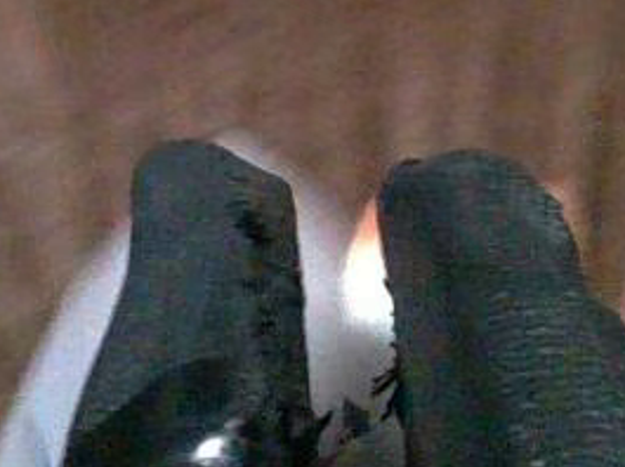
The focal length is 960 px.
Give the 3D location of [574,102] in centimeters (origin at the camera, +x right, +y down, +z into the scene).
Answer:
(11.2, -5.6, 40.8)

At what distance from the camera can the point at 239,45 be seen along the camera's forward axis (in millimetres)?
473

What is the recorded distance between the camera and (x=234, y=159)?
0.09m

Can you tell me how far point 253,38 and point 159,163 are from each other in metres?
0.39

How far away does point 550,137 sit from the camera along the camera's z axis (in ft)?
1.36

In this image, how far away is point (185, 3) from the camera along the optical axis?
48.0 centimetres

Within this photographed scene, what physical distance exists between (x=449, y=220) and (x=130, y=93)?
0.44 metres

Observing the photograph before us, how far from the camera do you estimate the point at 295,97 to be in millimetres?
466

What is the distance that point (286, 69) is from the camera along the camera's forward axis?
1.527 feet

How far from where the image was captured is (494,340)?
65mm

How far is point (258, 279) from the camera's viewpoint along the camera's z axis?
2.80 inches

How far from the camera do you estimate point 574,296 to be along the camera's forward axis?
0.226 feet

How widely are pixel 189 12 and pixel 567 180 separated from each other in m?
0.20

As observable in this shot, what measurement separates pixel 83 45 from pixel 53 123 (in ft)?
0.15

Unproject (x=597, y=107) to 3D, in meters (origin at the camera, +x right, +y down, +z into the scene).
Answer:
(0.120, -0.053, 0.403)

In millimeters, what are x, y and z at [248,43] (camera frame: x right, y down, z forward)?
(-31, -95, 471)

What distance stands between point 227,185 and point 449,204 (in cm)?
1.9
